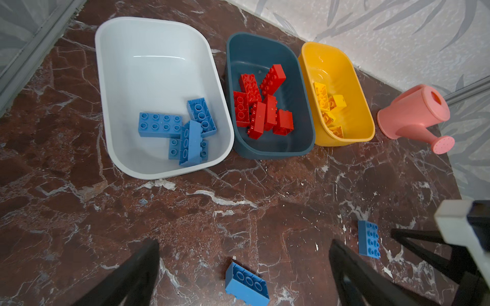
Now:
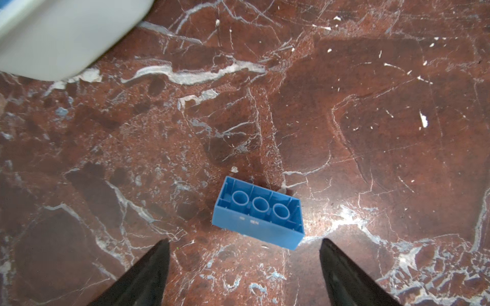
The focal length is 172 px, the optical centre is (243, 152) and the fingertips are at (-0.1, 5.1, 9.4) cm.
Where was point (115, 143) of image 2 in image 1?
[170, 228]
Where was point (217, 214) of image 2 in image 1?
[232, 284]
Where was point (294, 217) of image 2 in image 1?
[264, 290]
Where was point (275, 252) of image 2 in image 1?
out of view
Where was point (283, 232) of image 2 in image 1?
[260, 298]
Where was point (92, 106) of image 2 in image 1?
[164, 202]
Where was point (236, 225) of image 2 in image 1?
[239, 291]
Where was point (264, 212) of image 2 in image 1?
[251, 286]
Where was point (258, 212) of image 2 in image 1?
[249, 285]
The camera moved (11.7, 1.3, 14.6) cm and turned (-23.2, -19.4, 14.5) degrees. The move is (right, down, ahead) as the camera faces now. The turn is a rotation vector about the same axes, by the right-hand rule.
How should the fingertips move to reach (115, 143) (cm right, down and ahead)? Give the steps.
Match in image 1: (170, 228)
Lens distortion: small
Without the rotation = (170, 228) rotated by (23.2, 19.4, -14.5) degrees = (246, 158)
Parallax in x = 246 − 115 = 131 px
Pixels from centre = 246 − 243 = 3 px
Depth = (focal length × move right − pixels from centre × move ahead) ÷ parallax = (172 × 11.7 − 3 × 14.6) ÷ 131 = (2012.4 − 43.8) ÷ 131 = 1968.6 ÷ 131 = 15.0 cm
Right of the camera ≈ -11.3 cm
Down from the camera ≈ -0.7 cm
From the fingertips = (right, down, depth) − fingertips = (-11.3, -0.7, 15.0) − (-0.1, 5.1, 9.4) = (-11.2, -5.8, 5.6) cm
Is that point where the fingertips would close? no
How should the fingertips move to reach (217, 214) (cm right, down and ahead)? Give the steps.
Match in image 1: (232, 284)
Lens distortion: small
Without the rotation = (232, 284) rotated by (23.2, 19.4, -14.5) degrees = (310, 192)
Parallax in x = 310 − 217 = 93 px
Pixels from centre = 310 − 243 = 67 px
Depth = (focal length × move right − pixels from centre × move ahead) ÷ parallax = (172 × 11.7 − 67 × 14.6) ÷ 93 = (2012.4 − 978.2) ÷ 93 = 1034.2 ÷ 93 = 11.1 cm
Right of the camera ≈ -1.7 cm
Down from the camera ≈ 3.8 cm
From the fingertips = (right, down, depth) − fingertips = (-1.7, 3.8, 11.1) − (-0.1, 5.1, 9.4) = (-1.6, -1.3, 1.7) cm
Is that point where the fingertips would close? no
